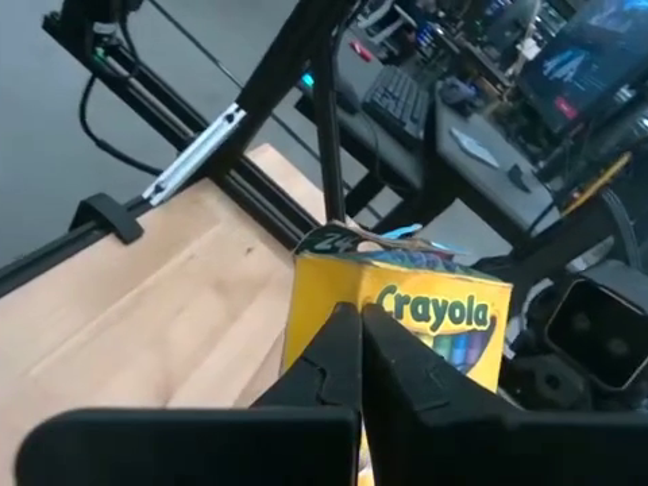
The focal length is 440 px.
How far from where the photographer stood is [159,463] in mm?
33

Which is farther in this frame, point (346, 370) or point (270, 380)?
point (270, 380)

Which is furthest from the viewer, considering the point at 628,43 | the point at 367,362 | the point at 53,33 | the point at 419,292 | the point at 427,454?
the point at 628,43

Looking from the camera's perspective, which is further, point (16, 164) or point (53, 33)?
point (16, 164)

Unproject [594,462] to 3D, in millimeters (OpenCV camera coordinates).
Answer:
(21, 17, 34)

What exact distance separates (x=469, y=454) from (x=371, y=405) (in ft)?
0.14

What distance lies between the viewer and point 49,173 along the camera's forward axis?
117.8 centimetres

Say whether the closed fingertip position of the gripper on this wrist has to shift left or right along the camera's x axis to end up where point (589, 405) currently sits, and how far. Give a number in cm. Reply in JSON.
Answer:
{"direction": "right", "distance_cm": 11.5}

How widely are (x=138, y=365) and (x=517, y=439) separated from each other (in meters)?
0.38

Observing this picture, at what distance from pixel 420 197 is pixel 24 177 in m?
1.01

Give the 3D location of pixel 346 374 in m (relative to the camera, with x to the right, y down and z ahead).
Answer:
(0.003, 0.021, 0.069)

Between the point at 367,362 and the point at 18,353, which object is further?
the point at 18,353

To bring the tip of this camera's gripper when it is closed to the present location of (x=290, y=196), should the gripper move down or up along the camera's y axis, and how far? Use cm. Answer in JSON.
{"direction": "up", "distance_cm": 8.9}

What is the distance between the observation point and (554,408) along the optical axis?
207 millimetres

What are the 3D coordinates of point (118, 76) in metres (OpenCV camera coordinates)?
(-0.263, -0.213, 0.555)

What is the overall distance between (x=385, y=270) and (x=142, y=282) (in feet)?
1.18

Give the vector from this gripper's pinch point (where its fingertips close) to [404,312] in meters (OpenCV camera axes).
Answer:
(0.011, -0.001, 0.007)

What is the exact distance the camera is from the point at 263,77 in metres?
0.47

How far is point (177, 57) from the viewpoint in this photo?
1749 millimetres

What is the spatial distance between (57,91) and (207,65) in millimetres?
605

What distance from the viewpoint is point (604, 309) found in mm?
202

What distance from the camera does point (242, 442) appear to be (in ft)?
0.11

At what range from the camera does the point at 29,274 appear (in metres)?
0.35

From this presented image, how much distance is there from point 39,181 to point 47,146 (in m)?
0.16

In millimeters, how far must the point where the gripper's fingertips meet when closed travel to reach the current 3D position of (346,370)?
40

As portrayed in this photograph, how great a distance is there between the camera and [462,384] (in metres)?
0.07

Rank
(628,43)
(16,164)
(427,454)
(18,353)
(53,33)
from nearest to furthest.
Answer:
(427,454)
(18,353)
(53,33)
(628,43)
(16,164)
